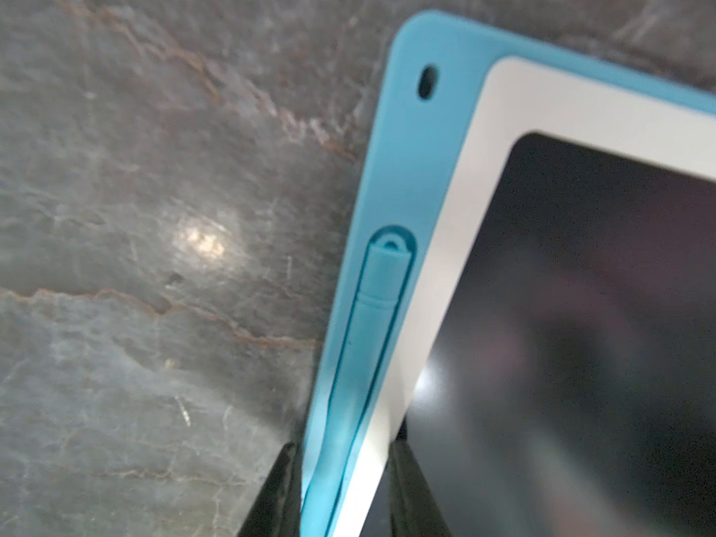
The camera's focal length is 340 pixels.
| the surface at [106, 68] distance to camera | 0.06 metres |
| lens-to-surface at [694, 148] distance | 0.07 metres |
| estimated 3D distance, the stylus at [375, 303] to the surface at [556, 291] | 0.04 metres |
| Euclidean distance the surface at [466, 355] to the surface at [226, 431] | 0.07 metres |
